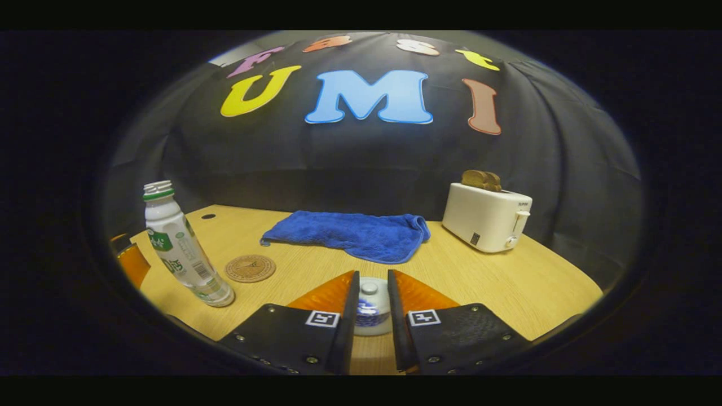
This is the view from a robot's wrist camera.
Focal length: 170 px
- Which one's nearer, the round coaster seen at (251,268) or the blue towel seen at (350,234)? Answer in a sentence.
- Looking at the round coaster seen at (251,268) and the blue towel seen at (350,234), the camera sits closer to the round coaster.
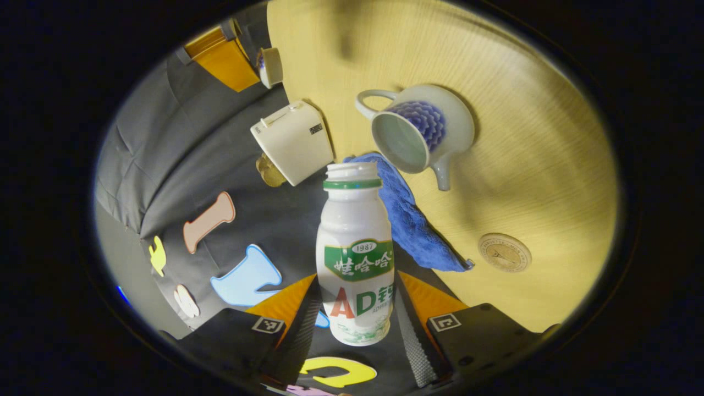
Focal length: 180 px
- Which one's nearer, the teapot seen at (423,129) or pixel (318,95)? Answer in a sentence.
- Looking at the teapot seen at (423,129) and pixel (318,95), the camera sits closer to the teapot seen at (423,129).
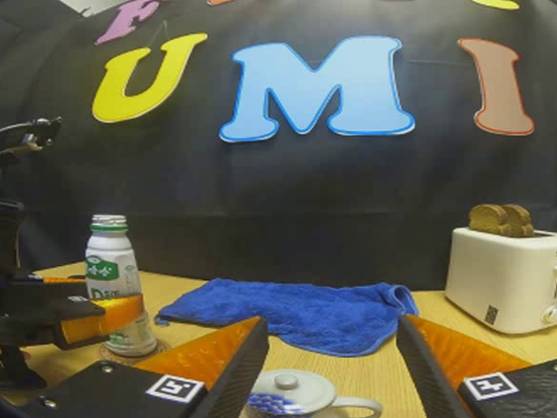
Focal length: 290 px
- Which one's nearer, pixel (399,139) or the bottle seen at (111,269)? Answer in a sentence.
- Looking at pixel (399,139) and the bottle seen at (111,269), the camera sits closer to the bottle seen at (111,269).
